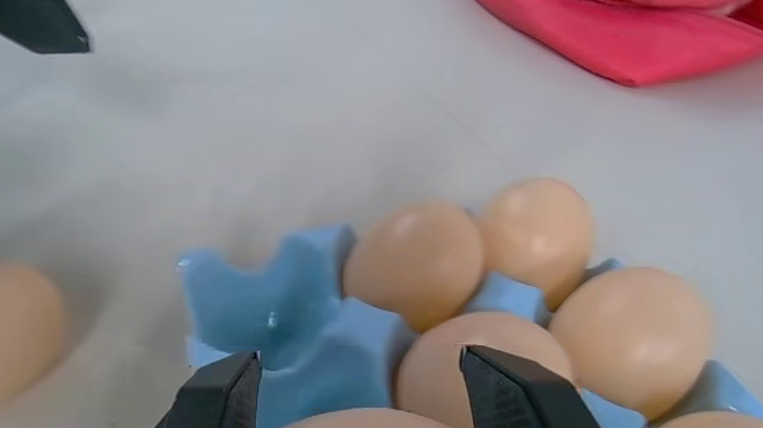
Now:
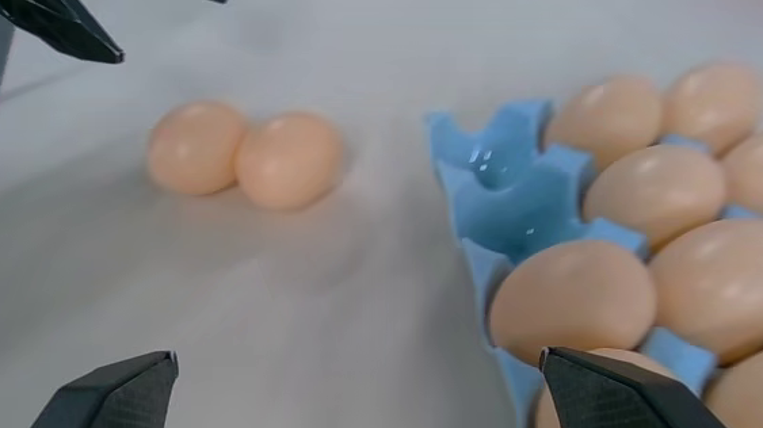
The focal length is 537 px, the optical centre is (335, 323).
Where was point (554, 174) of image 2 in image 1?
[352, 348]
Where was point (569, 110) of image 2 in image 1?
[375, 242]
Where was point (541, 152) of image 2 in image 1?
[342, 299]
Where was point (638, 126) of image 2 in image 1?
[458, 267]
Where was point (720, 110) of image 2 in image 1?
[550, 237]
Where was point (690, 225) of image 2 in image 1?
hidden
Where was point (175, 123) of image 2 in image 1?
out of view
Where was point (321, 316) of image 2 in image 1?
out of view
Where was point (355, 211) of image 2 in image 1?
[96, 391]
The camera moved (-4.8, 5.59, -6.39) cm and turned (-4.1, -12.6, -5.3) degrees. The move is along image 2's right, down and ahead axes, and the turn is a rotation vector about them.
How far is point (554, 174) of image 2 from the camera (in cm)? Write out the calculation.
Same point in image 1: (352, 348)
Lens distortion: small
With the camera's turn undone = (352, 348) rotated by (4.1, 12.6, 5.3) degrees = (472, 317)
Disparity in y = 317 - 174 = 143 px
Pixels from centre = 317 - 323 = -6 px
Depth = (focal length · move down - pixels from centre · move ahead) / disparity = (537 · 5.59 - (-6) · (-6.39)) / 143 = (3001.83 - 38.34) / 143 = 2963.49 / 143 = 20.7 cm
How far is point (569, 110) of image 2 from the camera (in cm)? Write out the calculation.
Same point in image 1: (375, 242)
Lens distortion: small
With the camera's turn undone = (375, 242) rotated by (4.1, 12.6, 5.3) degrees = (509, 208)
Disparity in y = 208 - 110 = 98 px
Pixels from centre = 208 - 323 = -115 px
Depth = (focal length · move down - pixels from centre · move ahead) / disparity = (537 · 5.59 - (-115) · (-6.39)) / 98 = (3001.83 - 734.85) / 98 = 2266.98 / 98 = 23.1 cm
